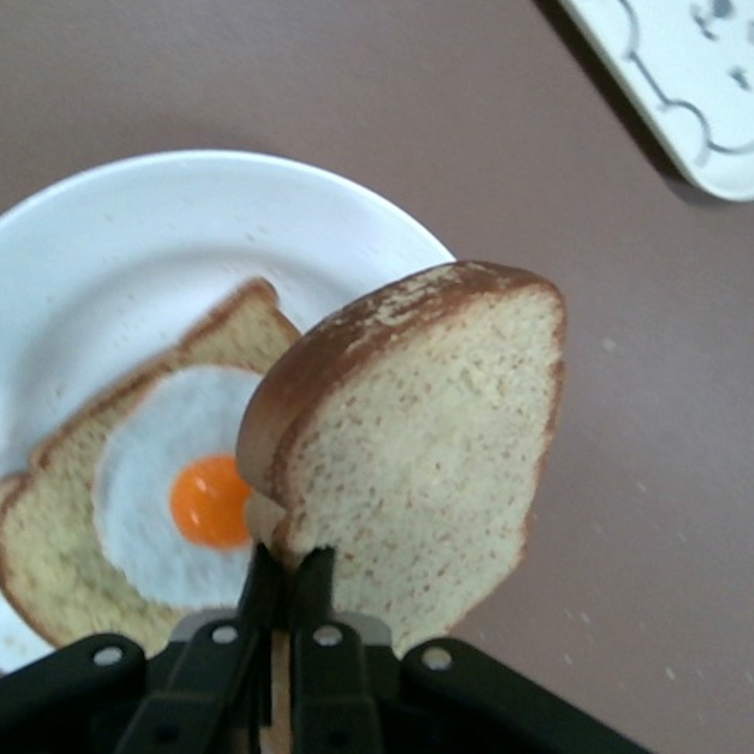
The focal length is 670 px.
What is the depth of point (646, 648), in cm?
35.6
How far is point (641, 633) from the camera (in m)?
0.351
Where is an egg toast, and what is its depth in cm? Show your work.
Location: (394, 437)
Edge pixels: (325, 545), (552, 285)
Span in the image = √((552 - 325)² + (545 - 285)²) = 345 px
Physical span ≈ 8.4 cm
Distance from the camera = focal length · physical span / span in the image = 670 · 8.4 / 345 = 16.3 cm
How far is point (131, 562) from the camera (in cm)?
24.6
